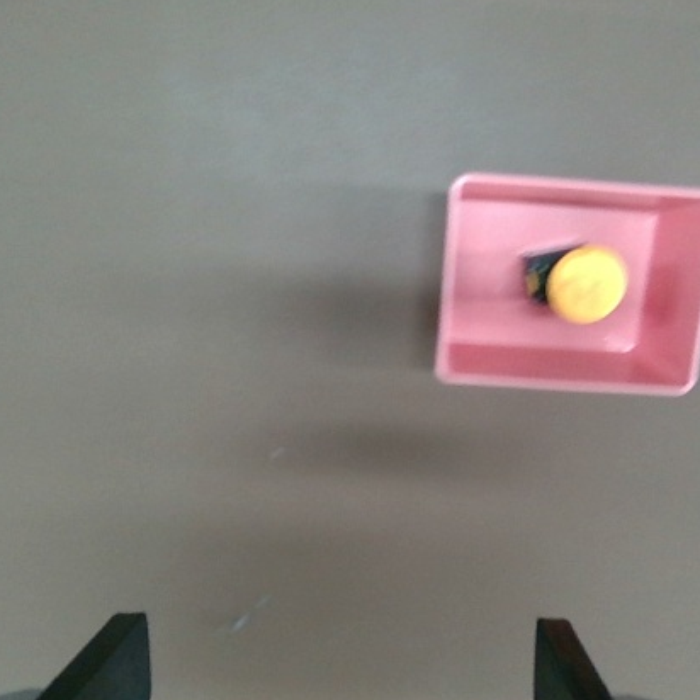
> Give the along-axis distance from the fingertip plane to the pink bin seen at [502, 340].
27.3 centimetres
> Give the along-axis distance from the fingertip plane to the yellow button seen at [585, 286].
18.6 centimetres
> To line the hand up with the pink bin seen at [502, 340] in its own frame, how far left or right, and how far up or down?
8.5 centimetres right; 6.4 centimetres up
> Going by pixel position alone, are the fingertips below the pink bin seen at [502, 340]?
yes
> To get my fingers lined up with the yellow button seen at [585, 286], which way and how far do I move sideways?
11.2 centimetres right
